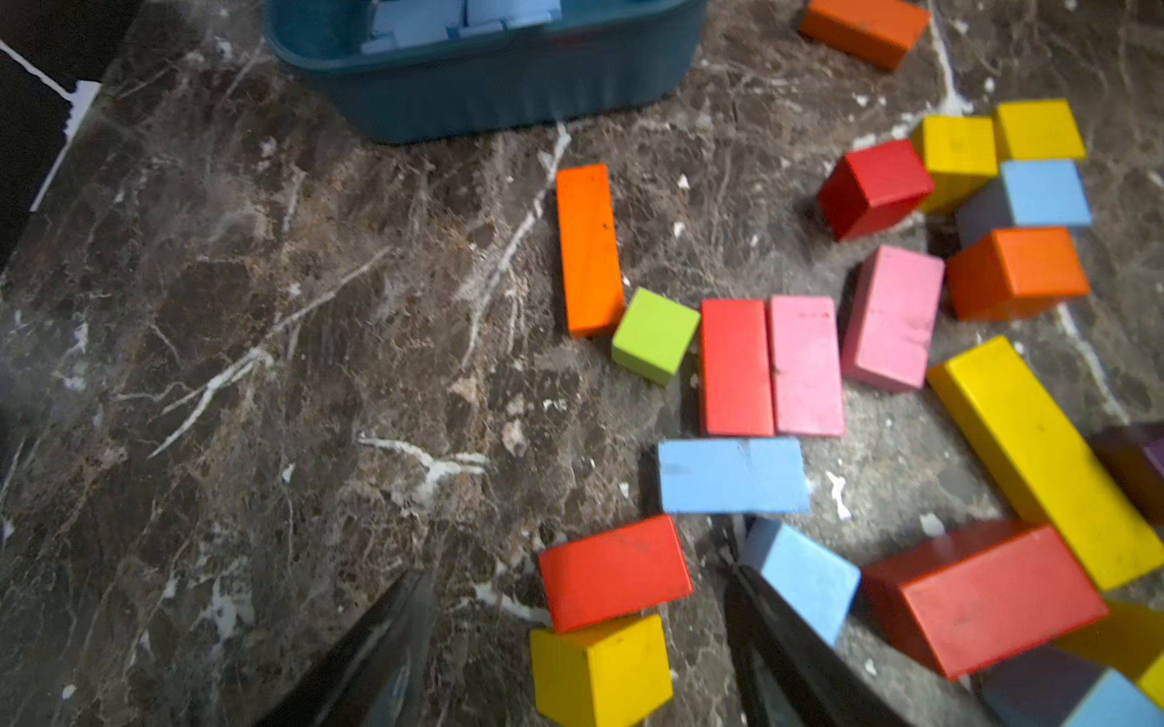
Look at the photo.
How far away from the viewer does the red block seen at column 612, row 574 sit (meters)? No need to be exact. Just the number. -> 0.17
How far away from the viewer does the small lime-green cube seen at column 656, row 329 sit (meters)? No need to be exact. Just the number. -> 0.18
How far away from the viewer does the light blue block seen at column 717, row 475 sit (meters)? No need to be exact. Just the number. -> 0.18
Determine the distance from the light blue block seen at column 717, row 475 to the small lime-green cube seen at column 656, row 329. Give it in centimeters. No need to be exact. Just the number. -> 6
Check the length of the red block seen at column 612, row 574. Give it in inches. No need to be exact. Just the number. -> 2
